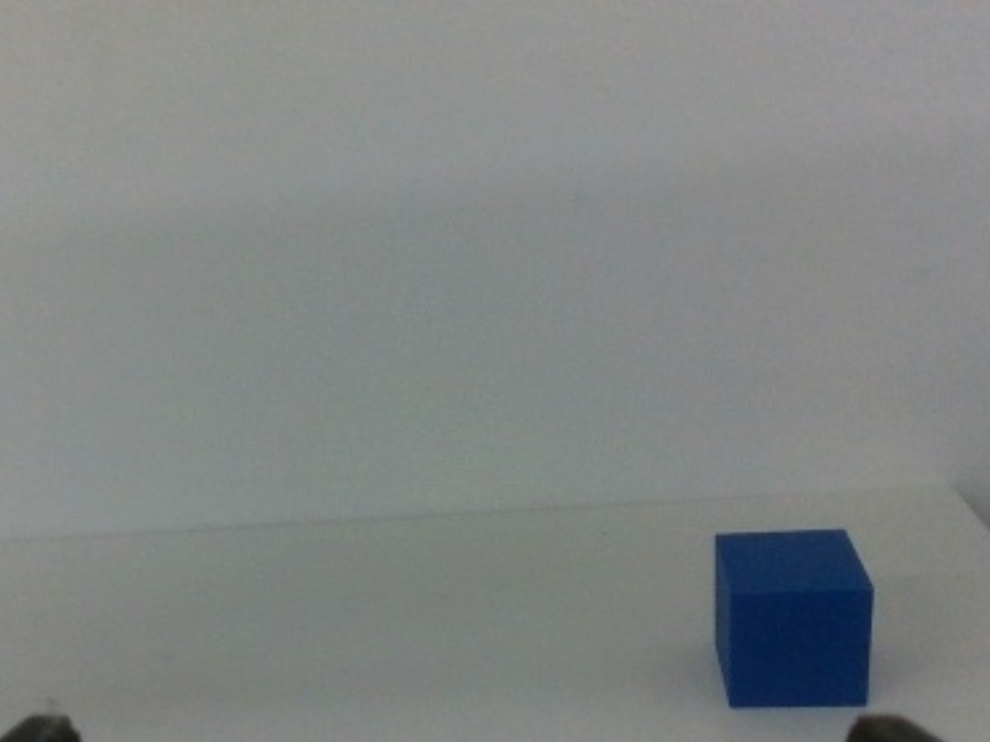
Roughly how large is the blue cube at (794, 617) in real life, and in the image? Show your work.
Real span ≈ 6.7 cm
Edge pixels: (794, 530), (794, 705)
Apparent span = 705 - 530 = 175 px
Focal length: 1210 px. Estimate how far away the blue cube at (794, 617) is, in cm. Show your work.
Distance = focal length · real span / apparent span = 1210 · 6.7 / 175 = 46.3 cm
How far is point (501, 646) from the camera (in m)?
0.525
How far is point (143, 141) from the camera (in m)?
0.604
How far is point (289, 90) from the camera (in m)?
0.588
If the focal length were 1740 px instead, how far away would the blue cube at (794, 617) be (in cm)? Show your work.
Distance = focal length · real span / apparent span = 1740 · 6.7 / 175 = 66.6 cm
